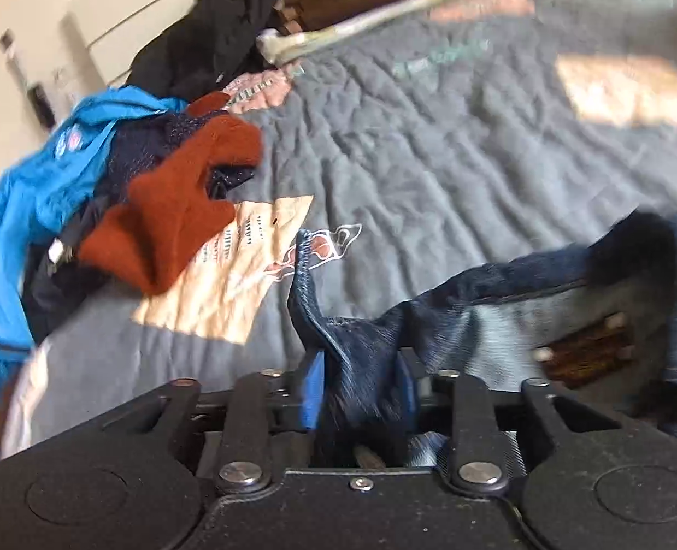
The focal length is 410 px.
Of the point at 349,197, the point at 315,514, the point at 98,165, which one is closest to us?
the point at 315,514

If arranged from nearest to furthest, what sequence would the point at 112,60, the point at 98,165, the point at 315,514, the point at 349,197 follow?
the point at 315,514
the point at 349,197
the point at 98,165
the point at 112,60

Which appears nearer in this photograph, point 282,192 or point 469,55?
point 282,192

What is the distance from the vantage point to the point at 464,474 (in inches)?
2.41

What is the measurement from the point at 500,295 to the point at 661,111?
33.9 cm

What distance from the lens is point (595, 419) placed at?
7.4cm

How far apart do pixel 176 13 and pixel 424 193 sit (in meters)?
1.14

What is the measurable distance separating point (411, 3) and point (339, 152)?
23.56 inches

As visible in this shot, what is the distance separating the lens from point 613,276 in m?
0.19

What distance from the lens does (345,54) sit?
738 mm

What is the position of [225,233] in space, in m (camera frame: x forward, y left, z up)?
(0.448, 0.126, 0.046)

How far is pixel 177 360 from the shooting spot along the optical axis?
344 mm

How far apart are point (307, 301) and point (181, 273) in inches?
11.88

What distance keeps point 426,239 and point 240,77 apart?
29.36 inches

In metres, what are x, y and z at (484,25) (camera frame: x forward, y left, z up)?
(0.624, -0.265, 0.461)

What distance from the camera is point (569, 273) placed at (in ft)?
0.69

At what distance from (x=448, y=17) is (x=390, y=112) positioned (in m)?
0.41

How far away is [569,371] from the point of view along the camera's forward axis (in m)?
0.19

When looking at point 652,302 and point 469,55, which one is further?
point 469,55

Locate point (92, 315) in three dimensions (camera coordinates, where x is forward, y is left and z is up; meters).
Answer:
(0.464, 0.321, -0.055)

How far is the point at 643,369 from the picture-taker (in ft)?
0.53

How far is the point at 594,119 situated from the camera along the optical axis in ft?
1.16

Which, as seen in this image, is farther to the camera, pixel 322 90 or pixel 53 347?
pixel 322 90
